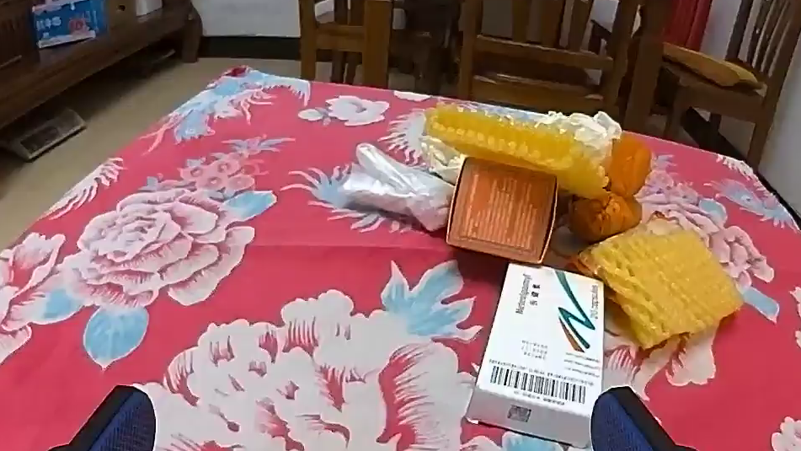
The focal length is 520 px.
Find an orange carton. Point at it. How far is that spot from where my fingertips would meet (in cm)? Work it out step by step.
Where the fingertips would meet: at (376, 376), depth ≈ 13.1 cm
Orange carton: at (504, 213), depth ≈ 24.9 cm
Forward = object depth - fingertip depth = 24.9 - 13.1 = 11.8 cm
Right of the fingertips ≈ 6.2 cm
Down from the fingertips ≈ -4.8 cm
Distance = sqrt(forward^2 + right^2 + down^2) = sqrt(11.8^2 + 6.2^2 + (-4.8)^2) = 14.2 cm
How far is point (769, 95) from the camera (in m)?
1.264
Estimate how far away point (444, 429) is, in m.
0.189
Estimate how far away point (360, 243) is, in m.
0.292
